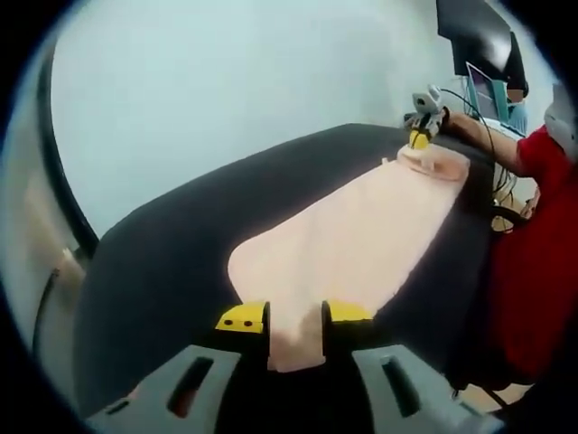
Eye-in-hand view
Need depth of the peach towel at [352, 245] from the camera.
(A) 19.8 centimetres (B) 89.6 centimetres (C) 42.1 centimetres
A
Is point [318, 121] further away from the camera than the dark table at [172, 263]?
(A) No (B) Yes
B
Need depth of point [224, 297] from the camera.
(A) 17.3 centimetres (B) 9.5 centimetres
A
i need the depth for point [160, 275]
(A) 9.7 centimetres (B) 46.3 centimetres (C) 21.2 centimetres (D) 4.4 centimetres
C
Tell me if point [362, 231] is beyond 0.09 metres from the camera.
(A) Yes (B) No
A
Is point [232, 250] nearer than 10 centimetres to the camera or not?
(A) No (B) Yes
A
